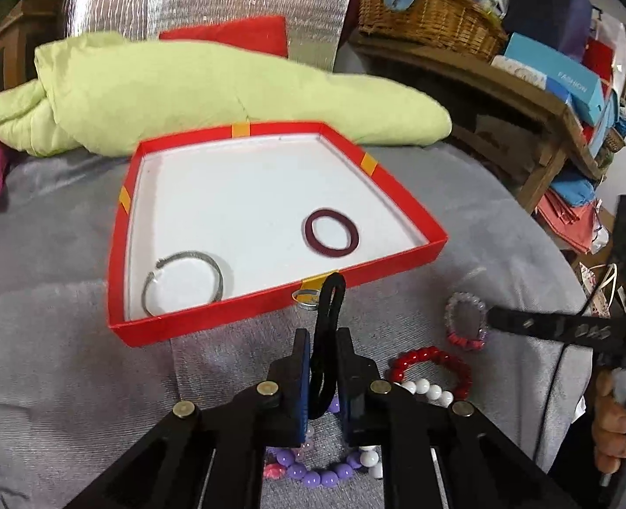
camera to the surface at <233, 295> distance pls 17.8 cm
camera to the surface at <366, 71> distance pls 91.8 cm
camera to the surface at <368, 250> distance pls 22.5 cm
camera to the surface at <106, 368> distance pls 12.3 cm
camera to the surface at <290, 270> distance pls 19.9 cm
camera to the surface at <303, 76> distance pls 34.8 cm
